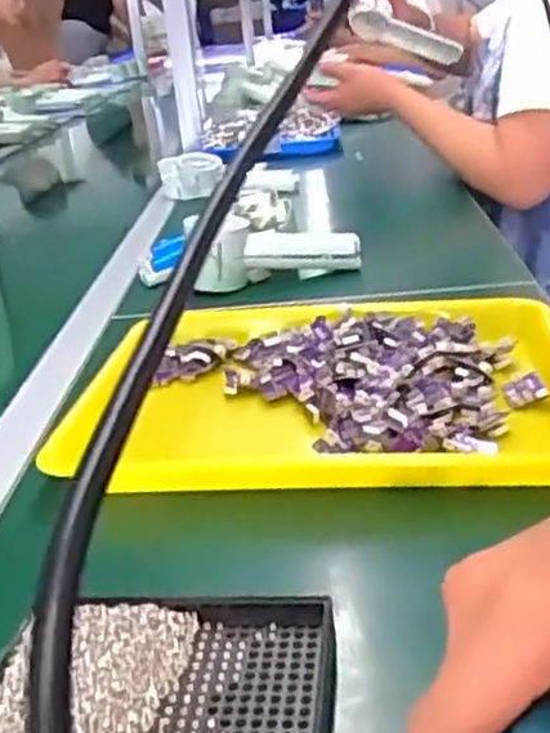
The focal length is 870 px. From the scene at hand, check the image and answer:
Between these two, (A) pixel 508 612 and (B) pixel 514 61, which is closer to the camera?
(A) pixel 508 612

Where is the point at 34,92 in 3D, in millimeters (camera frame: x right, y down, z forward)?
(-674, -767, 2394)

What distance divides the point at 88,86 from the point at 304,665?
268.8 cm

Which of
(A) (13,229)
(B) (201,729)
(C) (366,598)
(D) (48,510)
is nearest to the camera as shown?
(B) (201,729)

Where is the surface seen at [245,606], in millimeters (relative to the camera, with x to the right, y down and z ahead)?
(-13, 107, 398)

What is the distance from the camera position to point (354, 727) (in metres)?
0.353

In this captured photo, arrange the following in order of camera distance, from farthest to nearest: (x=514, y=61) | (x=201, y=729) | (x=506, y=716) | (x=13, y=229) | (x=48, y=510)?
(x=13, y=229) > (x=514, y=61) > (x=48, y=510) > (x=201, y=729) > (x=506, y=716)

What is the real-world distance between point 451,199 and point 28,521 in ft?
2.758

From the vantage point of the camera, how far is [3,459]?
57.2cm

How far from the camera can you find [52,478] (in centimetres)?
51.8

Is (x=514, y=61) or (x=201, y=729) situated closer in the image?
(x=201, y=729)

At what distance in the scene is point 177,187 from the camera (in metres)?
1.219

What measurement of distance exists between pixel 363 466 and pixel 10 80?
2.540 metres

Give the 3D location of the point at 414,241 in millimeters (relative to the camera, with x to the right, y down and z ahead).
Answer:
(193, -174, 1191)

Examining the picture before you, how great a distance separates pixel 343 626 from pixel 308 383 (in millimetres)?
218

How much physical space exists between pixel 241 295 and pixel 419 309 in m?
0.237

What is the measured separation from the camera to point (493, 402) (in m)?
0.561

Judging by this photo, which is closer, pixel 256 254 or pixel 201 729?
pixel 201 729

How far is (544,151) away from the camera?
104.1cm

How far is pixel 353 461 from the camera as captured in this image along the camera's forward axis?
0.488 m

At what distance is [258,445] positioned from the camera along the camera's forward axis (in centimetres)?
58.4

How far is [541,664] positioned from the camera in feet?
0.735

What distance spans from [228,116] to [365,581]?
137.5 cm
